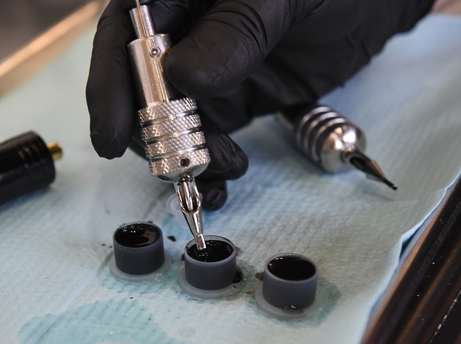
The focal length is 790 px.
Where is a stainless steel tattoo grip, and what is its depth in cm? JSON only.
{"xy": [332, 142], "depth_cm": 32.3}
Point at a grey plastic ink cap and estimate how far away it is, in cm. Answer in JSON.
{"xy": [290, 281], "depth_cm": 24.8}
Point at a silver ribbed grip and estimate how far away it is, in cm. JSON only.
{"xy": [174, 139], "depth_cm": 25.6}
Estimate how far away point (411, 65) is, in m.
0.42
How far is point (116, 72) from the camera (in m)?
0.27
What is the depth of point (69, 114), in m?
0.40
